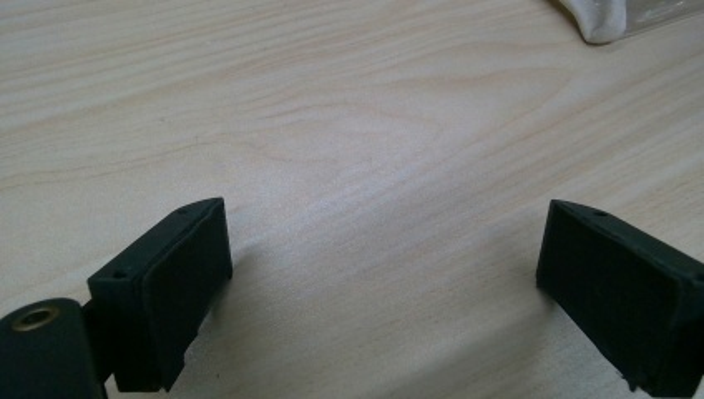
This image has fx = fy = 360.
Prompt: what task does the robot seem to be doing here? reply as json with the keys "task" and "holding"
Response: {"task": "unclear, the open gripper is over an empty patch of the surface", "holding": null}

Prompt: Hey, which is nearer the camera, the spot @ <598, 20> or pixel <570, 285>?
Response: Pixel <570, 285>

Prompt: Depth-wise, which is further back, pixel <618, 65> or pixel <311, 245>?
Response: Pixel <618, 65>

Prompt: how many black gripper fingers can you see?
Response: there are two black gripper fingers.

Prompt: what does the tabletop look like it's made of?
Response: light wood or wood-look laminate

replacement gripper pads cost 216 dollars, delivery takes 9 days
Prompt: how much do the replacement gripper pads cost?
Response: 216 dollars

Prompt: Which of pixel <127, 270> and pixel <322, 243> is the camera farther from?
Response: Pixel <322, 243>

